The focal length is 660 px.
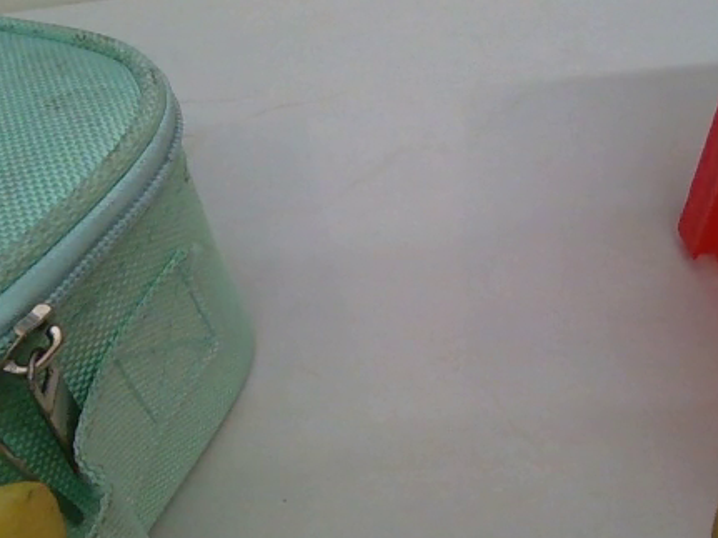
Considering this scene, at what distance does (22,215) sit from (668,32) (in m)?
0.29

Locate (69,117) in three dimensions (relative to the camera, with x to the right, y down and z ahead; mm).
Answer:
(-59, -31, 133)

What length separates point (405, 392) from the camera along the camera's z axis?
0.18m

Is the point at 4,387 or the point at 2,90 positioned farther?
the point at 2,90

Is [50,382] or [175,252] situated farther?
[175,252]

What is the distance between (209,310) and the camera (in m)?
0.17

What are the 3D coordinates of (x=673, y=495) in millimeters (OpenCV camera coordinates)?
(77, 55, 157)

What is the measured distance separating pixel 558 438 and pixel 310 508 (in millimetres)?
67

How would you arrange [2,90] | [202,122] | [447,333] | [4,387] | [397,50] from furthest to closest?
[397,50] > [202,122] > [447,333] > [2,90] > [4,387]

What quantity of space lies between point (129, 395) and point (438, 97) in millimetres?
196

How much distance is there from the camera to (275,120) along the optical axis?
0.935 feet

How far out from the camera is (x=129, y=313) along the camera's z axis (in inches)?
5.28

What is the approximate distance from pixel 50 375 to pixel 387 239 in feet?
0.44

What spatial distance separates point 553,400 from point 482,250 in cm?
6.0

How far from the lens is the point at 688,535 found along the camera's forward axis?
0.492ft

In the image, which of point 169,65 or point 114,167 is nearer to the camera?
point 114,167

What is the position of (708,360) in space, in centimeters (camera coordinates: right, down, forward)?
(9.8, 2.6, 18.0)

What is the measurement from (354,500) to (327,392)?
0.110 ft

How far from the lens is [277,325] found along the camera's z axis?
207 millimetres

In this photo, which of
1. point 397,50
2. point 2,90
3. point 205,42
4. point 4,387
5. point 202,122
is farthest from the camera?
point 205,42

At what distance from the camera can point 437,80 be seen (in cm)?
29.2

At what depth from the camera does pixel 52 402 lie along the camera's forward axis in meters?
0.11

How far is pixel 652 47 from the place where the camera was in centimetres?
29.0
